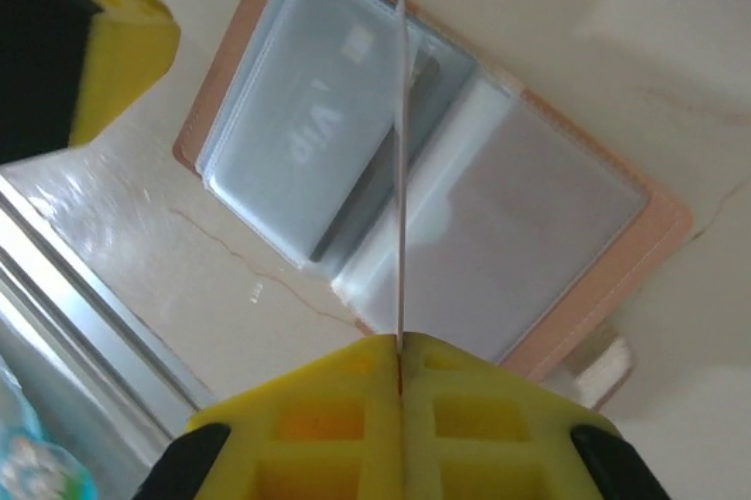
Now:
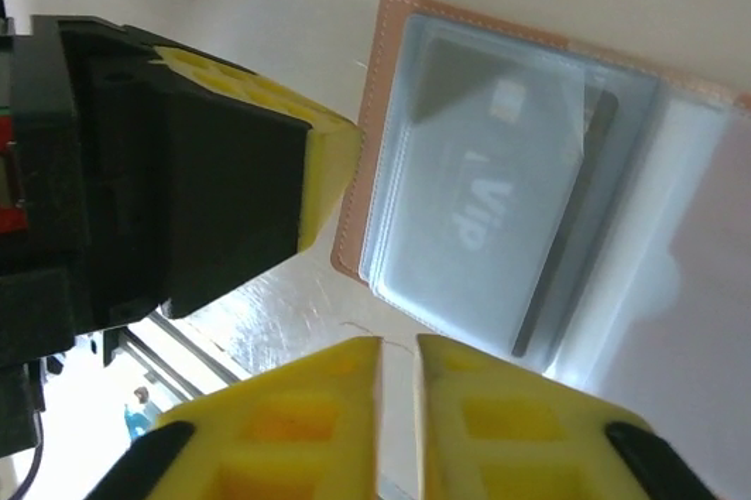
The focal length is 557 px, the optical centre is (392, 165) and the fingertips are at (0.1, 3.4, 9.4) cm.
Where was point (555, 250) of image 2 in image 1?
[363, 178]
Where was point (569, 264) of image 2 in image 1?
[373, 192]
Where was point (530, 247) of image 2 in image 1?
[344, 172]
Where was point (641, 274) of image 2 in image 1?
[425, 210]
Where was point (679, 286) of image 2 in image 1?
[449, 223]
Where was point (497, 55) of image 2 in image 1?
[358, 4]
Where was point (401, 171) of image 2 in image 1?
[254, 83]
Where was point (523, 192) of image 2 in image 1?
[350, 124]
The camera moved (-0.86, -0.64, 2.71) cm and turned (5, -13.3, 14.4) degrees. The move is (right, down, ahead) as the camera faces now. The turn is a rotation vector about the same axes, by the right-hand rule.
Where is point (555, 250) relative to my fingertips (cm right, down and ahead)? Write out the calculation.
Match in image 1: (363, 178)
Lens distortion: small
Corrected for the turn = (363, 178) rotated by (-5, 13.3, -14.4) degrees = (503, 218)
Disparity in x = 503 - 555 = -52 px
Pixels from centre = 503 - 392 = 111 px
Depth = (focal length * move right - pixels from centre * move ahead) / disparity = (557 * (-0.86) - 111 * 2.71) / (-52) = (-479.02 - 300.81) / (-52) = -779.83 / (-52) = 15.0 cm
Right of the camera = (x - centre x) * depth / focal length = (555 - 392) * 15.0 / 557 = 4.4 cm
Down from the camera = (y - centre y) * depth / focal length = (250 - 165) * 15.0 / 557 = 2.3 cm
From the fingertips = (right, down, depth) - fingertips = (4.4, 2.3, 15.0) - (0.1, 3.4, 9.4) = (4.3, -1.1, 5.6) cm
Between the fingers? no
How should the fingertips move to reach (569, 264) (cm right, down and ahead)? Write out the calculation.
Match in image 1: (373, 192)
Lens distortion: small
Corrected for the turn = (373, 192) rotated by (-5, 13.3, -14.4) degrees = (517, 229)
Disparity in x = 517 - 569 = -52 px
Pixels from centre = 517 - 392 = 125 px
Depth = (focal length * move right - pixels from centre * move ahead) / disparity = (557 * (-0.86) - 125 * 2.71) / (-52) = (-479.02 - 338.75) / (-52) = -817.77 / (-52) = 15.7 cm
Right of the camera = (x - centre x) * depth / focal length = (569 - 392) * 15.7 / 557 = 5.0 cm
Down from the camera = (y - centre y) * depth / focal length = (264 - 165) * 15.7 / 557 = 2.8 cm
From the fingertips = (right, down, depth) - fingertips = (5.0, 2.8, 15.7) - (0.1, 3.4, 9.4) = (4.9, -0.6, 6.3) cm
Between the fingers? no
